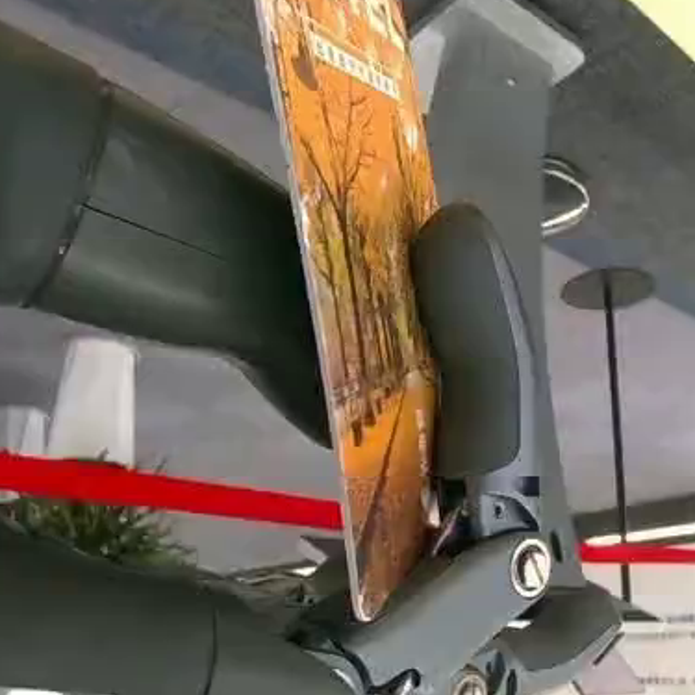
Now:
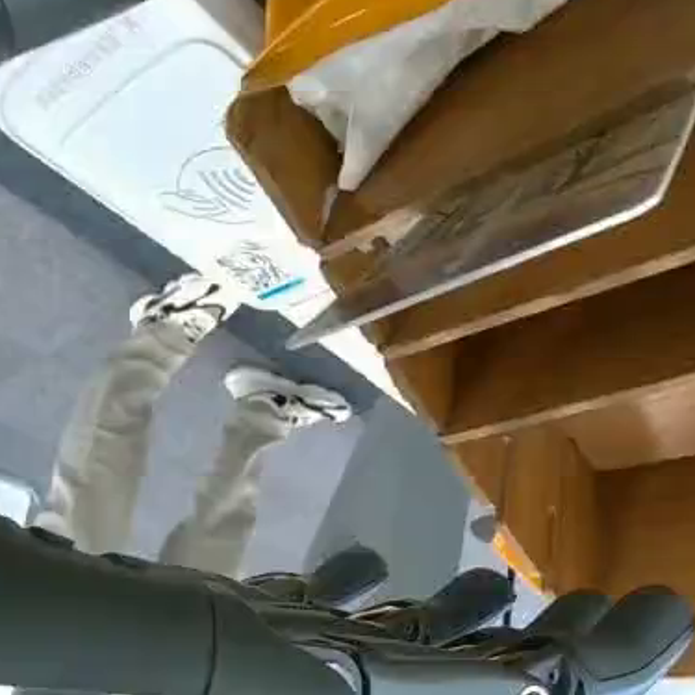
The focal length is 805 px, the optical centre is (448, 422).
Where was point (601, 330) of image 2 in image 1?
out of view
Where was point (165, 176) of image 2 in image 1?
out of view
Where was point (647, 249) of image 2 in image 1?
out of view
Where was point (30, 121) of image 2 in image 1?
out of view
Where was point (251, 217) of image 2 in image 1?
out of view
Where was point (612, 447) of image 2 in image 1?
out of view
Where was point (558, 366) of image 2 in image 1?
out of view
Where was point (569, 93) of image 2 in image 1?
out of view
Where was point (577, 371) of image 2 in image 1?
out of view
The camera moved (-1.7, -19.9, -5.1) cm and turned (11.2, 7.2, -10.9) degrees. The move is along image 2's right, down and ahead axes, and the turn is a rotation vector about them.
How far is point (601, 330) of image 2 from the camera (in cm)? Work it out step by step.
Match in image 1: out of view, so can't triangulate
Estimated depth ≈ 17.7 cm
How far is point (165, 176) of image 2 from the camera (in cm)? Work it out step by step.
Match in image 1: out of view, so can't triangulate
Estimated depth ≈ 22.5 cm
